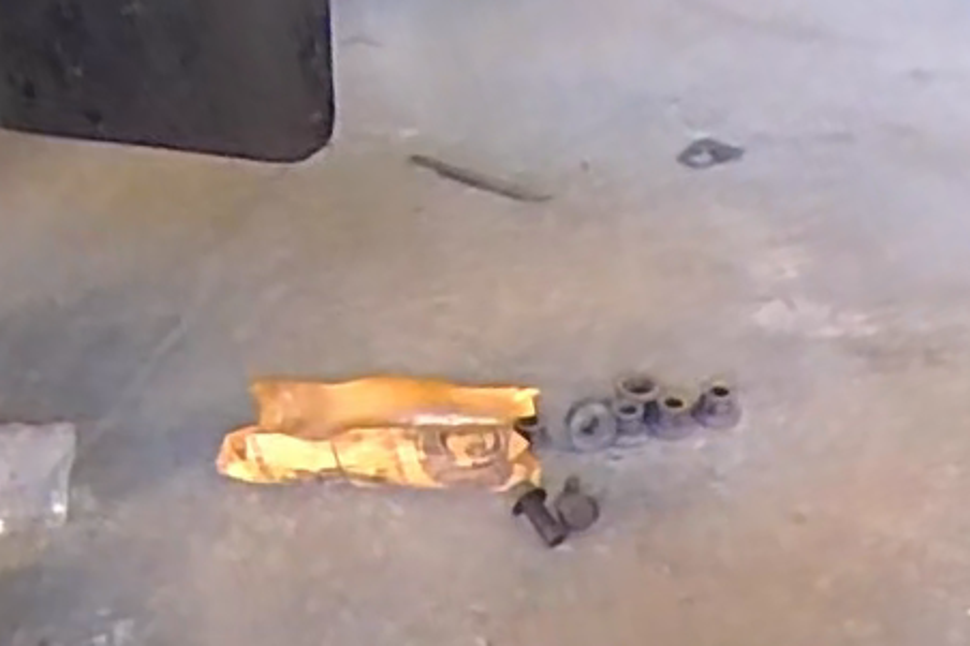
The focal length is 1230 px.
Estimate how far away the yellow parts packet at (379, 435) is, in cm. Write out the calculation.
Endpoints: (216, 455), (540, 465)
Physical size ~ 19.2 cm
Apparent size = sqrt((540 - 216)**2 + (465 - 455)**2) = 324 px
Depth = focal length * physical size / apparent size = 1230 * 19.2 / 324 = 72.9 cm
